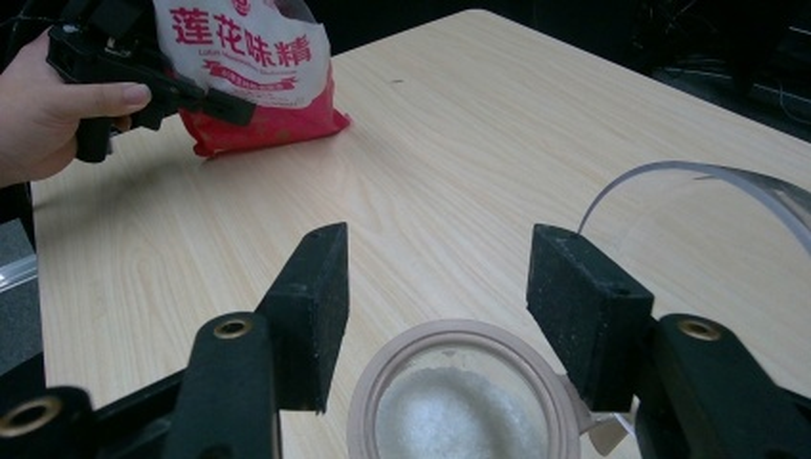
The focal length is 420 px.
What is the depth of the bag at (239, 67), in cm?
33.4
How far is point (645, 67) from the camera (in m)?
1.522
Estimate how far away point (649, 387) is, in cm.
7.1
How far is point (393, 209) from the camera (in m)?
0.345
